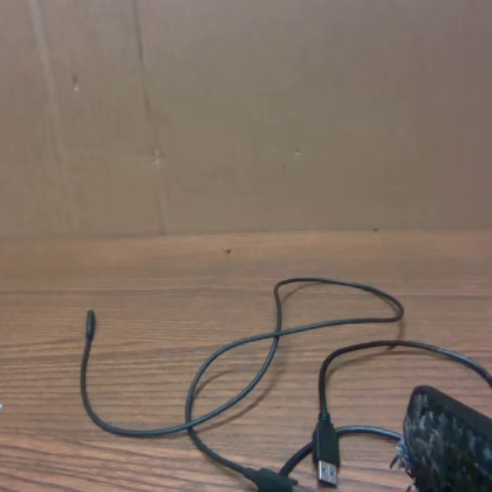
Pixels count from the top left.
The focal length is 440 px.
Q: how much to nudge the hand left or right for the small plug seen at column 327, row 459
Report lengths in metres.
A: right 0.086 m
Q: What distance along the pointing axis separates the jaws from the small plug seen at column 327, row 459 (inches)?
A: 5.0 in
